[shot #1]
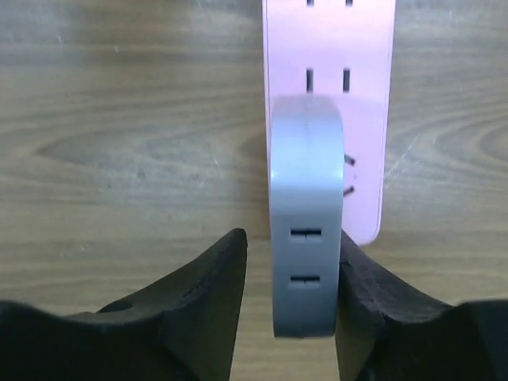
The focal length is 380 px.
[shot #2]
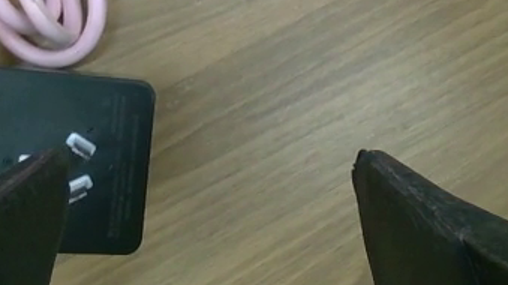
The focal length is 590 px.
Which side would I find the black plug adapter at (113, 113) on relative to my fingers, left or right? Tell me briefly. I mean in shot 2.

Left, that's it.

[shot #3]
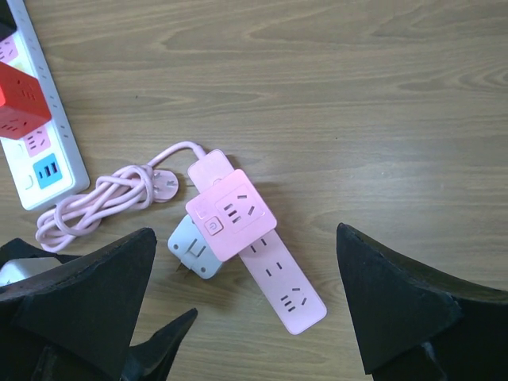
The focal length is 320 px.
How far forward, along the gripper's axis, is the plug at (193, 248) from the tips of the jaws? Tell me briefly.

3.6 in from the fingertips.

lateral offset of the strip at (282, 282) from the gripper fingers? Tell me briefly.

It comes to 1.2 in to the right.

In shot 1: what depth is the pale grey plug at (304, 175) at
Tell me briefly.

The depth is 3.4 in.

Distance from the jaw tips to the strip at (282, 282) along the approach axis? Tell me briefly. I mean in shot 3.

Around 2.0 in forward.

